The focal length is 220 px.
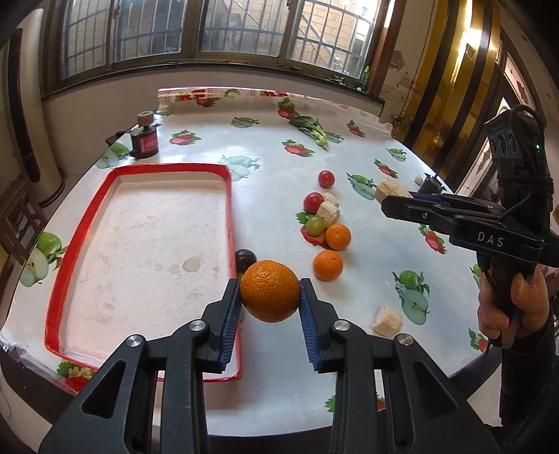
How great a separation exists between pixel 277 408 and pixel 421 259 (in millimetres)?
326

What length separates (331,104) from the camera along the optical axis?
2.104ft

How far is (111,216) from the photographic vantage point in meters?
0.253

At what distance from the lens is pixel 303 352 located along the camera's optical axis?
0.187m

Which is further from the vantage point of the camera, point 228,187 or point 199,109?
point 199,109

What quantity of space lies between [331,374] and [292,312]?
0.414 ft

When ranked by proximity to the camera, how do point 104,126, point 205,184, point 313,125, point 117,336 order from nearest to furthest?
point 117,336 < point 205,184 < point 313,125 < point 104,126

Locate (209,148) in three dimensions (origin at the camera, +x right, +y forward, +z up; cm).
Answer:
(-12.6, 42.0, 16.9)

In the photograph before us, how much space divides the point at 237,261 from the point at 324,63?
1640 millimetres

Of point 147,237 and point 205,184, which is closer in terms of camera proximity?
point 147,237

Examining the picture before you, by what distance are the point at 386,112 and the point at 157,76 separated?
5.336 ft

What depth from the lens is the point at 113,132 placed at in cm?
121.0

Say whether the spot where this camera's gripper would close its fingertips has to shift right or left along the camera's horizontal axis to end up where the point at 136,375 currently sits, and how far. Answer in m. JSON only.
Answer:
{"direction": "left", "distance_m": 0.044}

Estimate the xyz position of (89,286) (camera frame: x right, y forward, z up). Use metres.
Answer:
(-0.208, 0.178, -0.067)

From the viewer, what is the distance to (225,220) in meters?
0.289

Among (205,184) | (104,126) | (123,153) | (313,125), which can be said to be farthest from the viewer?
(104,126)

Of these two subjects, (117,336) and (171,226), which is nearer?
(117,336)

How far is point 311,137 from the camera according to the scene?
0.560 meters

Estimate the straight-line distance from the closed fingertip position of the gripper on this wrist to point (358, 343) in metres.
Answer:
0.073

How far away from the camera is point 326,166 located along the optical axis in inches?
17.71

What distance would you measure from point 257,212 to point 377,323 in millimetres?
218

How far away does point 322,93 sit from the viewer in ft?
3.925

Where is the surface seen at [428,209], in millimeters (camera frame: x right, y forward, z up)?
(121, 130, 15)

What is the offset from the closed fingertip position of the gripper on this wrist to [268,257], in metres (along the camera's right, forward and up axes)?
(0.000, 0.129, 0.000)

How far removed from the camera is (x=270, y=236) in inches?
11.17

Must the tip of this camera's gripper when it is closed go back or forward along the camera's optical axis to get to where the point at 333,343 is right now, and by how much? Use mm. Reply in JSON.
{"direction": "back", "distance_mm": 58}

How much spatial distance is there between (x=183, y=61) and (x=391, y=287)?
1595 millimetres
